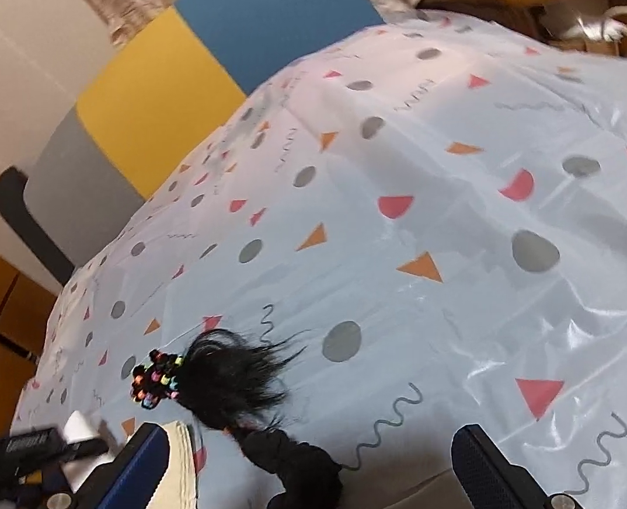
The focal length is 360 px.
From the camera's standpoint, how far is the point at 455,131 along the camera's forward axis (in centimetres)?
29.3

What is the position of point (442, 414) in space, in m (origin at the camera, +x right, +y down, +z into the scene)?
(0.069, 0.082, 0.166)

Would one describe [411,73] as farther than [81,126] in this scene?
No

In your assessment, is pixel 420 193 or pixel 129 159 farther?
pixel 129 159

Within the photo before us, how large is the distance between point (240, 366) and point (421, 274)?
0.140 metres

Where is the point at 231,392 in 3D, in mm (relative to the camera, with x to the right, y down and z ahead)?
(-56, 93, 227)

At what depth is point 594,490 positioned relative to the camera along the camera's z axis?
0.096 metres

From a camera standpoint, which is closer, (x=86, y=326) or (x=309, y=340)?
(x=309, y=340)

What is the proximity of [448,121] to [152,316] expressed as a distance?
1.288 ft

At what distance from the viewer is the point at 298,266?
30.9cm

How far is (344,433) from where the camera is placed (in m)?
0.190

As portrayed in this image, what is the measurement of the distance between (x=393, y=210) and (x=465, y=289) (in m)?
0.098

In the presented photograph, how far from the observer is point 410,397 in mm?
183

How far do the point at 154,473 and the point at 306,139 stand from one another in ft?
1.307

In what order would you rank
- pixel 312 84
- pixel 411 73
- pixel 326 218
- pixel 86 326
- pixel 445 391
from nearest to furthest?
pixel 445 391 → pixel 326 218 → pixel 411 73 → pixel 312 84 → pixel 86 326

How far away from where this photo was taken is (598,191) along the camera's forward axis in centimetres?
18.8

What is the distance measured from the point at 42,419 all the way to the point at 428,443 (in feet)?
2.156

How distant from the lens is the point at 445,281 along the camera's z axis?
0.217m

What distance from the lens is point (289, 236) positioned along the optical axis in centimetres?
34.3

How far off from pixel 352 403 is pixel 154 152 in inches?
33.38

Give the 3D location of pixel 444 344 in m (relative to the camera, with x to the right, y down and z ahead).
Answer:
(0.076, 0.049, 0.192)

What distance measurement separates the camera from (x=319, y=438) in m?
0.196

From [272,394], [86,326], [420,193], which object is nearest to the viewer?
[272,394]
